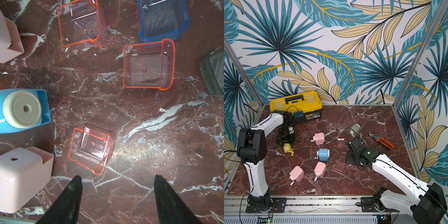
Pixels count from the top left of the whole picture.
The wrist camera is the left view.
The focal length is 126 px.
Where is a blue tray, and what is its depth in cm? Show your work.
Location: (162, 19)
Endpoints: (140, 21), (189, 18)
Size in the image = √((189 - 140)² + (21 - 18)²) = 49 px
True size ≈ 6.4 cm
Depth = focal length × true size / size in the image = 126 × 6.4 / 49 = 16.5 cm
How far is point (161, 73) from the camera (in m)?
0.183
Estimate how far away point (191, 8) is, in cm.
16.5
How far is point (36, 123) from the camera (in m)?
0.184
